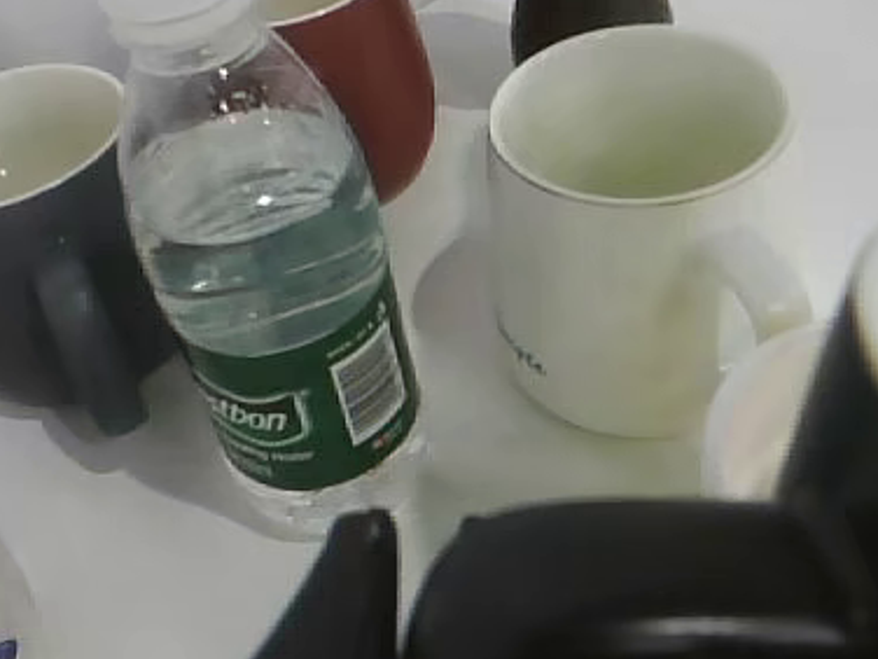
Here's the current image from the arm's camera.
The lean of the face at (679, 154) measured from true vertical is 11°.
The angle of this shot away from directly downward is 46°.
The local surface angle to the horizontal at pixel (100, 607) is 0°.
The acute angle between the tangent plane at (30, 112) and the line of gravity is 37°.
